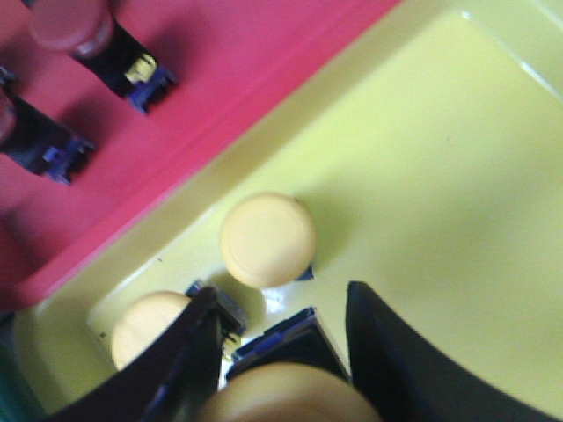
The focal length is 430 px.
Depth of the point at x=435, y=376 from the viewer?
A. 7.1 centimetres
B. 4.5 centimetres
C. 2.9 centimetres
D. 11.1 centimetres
A
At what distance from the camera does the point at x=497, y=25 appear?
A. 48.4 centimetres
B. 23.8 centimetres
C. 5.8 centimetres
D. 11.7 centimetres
B
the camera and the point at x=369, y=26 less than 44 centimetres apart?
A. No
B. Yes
B
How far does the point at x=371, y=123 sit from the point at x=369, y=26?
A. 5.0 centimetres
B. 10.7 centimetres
A
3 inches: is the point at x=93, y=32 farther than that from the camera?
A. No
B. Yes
B
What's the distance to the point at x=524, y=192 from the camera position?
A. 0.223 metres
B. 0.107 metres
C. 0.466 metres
A
